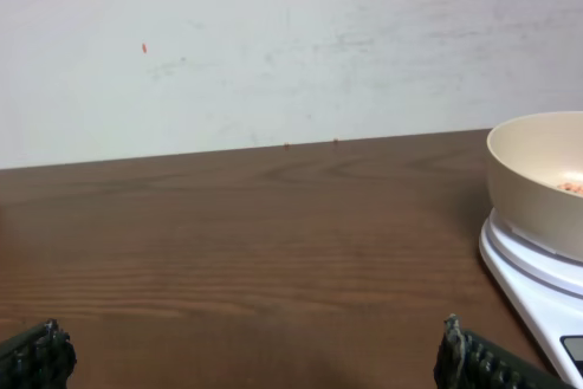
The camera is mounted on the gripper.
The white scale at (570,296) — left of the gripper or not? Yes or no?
No
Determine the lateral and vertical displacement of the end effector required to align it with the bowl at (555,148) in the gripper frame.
To line the gripper up with the bowl at (555,148) in its own frame, it should move 27.6cm right and 2.9cm down.
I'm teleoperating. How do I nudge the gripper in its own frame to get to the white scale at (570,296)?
In the end effector's own frame, reaching the white scale at (570,296) takes a move of 22.3cm right, 10.0cm down and 14.7cm forward.
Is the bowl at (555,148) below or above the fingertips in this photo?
The bowl at (555,148) appears above the fingertips in the photo.
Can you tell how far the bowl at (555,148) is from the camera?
From the viewpoint of this photo, the bowl is 35.3cm away.
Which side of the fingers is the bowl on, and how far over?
Laterally, the bowl lies away from the gripper tips by 27.6cm right.
